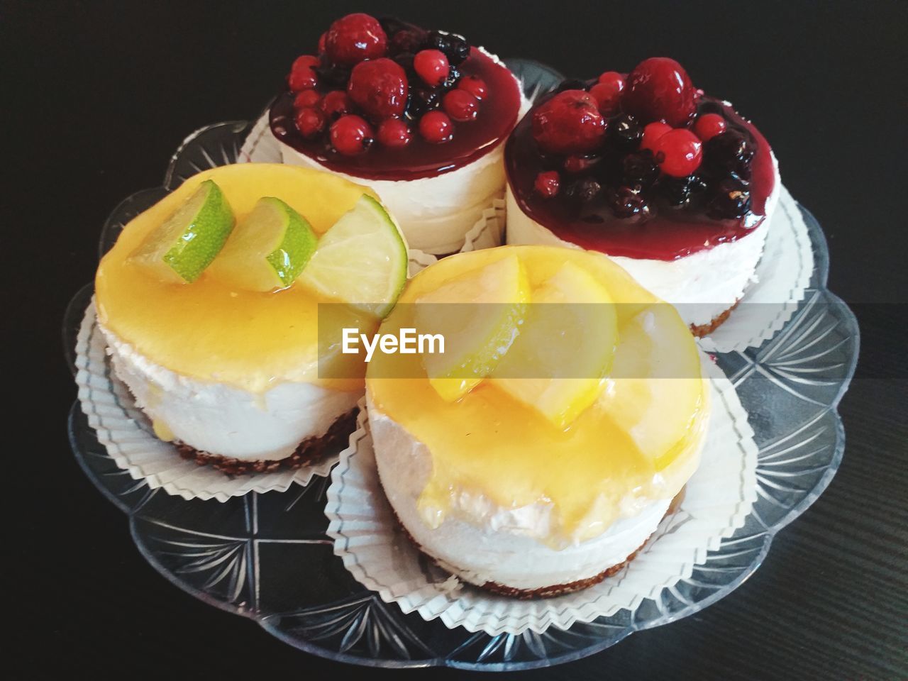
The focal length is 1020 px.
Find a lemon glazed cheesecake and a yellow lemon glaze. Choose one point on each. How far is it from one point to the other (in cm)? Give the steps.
Lemon glazed cheesecake: pixel (535, 418), depth ≈ 22.6 cm
Yellow lemon glaze: pixel (529, 440), depth ≈ 22.4 cm
Difference in the image plane ≈ 0.5 cm
Depth difference = 22.6 - 22.4 = 0.2 cm
Distance = √(difference in the image plane² + depth difference²) = √(0.5² + 0.2²) = 0.5 cm
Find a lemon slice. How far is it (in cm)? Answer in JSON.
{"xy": [561, 347], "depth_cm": 22.6}
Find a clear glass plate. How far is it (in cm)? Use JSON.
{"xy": [374, 632], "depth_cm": 24.6}
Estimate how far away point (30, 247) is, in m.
0.356
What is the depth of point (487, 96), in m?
0.323
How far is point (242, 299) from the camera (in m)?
0.255
